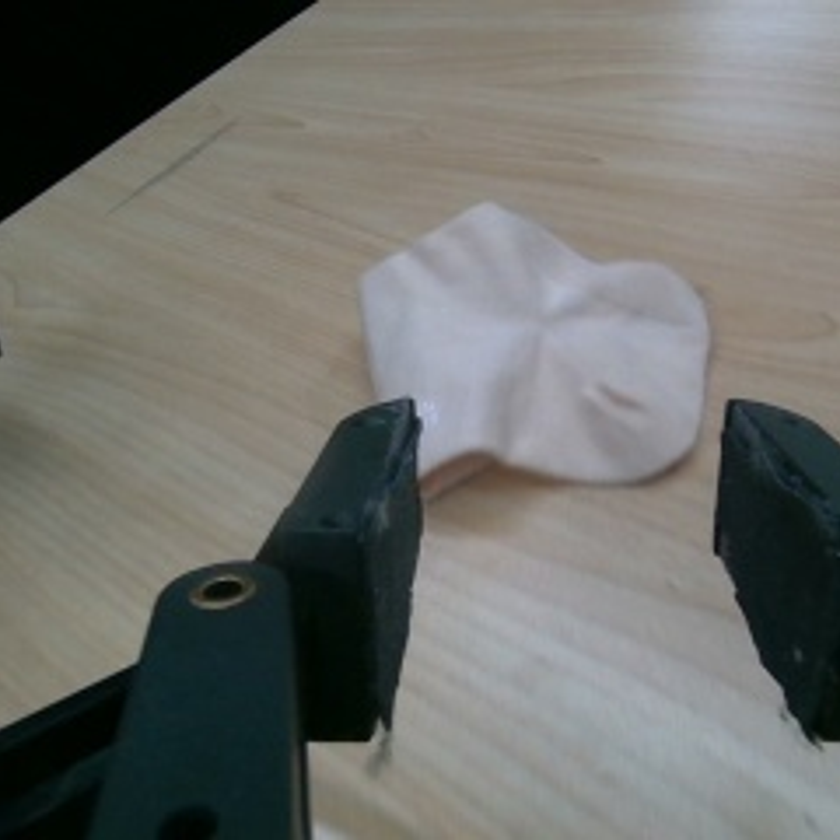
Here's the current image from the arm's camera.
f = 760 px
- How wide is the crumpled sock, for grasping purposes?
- I'd say 0.099m.
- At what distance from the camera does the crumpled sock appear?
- 0.212m from the camera.
